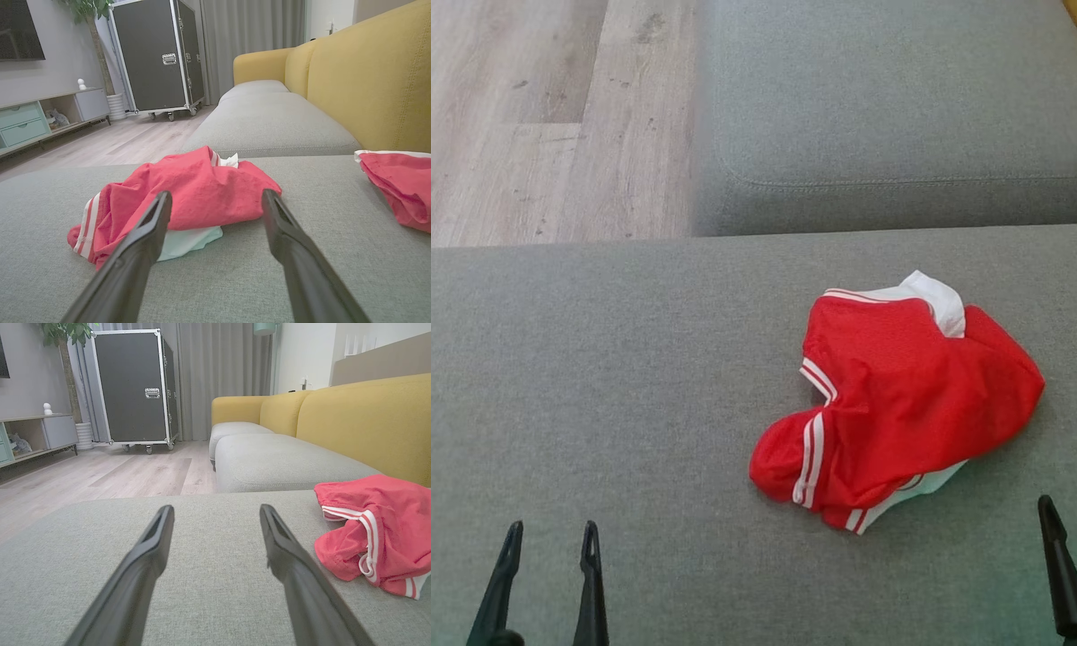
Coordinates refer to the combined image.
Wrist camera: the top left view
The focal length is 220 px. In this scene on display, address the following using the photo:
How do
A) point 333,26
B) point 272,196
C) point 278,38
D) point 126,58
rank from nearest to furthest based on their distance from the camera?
1. point 272,196
2. point 333,26
3. point 126,58
4. point 278,38

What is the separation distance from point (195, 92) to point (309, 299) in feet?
10.15

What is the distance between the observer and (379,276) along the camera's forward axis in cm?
18.5

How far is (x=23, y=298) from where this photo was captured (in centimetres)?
20.2

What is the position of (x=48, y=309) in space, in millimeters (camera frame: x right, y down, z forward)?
(-157, 139, 190)

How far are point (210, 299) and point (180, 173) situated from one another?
0.13 meters

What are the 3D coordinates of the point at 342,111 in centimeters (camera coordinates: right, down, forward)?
(47.0, -18.3, 83.1)

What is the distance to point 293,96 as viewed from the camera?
1.29 metres

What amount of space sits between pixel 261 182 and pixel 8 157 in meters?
2.77

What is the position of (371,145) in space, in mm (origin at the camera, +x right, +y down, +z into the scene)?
(435, -44, 619)

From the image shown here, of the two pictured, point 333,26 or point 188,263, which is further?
point 333,26

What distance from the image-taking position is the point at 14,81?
83.43 inches

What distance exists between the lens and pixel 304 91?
5.209 ft

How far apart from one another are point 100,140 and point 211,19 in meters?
2.38

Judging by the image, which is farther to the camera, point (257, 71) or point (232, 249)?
point (257, 71)

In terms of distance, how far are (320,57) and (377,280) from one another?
1.27 metres

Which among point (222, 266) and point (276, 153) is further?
point (276, 153)

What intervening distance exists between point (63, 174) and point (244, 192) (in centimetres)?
46.3

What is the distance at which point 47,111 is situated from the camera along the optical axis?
7.891ft

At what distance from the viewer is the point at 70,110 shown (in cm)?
253.5

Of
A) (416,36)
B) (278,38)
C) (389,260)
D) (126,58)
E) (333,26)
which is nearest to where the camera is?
(389,260)

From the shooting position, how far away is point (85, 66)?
3.07 m

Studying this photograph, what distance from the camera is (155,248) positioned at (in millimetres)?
81
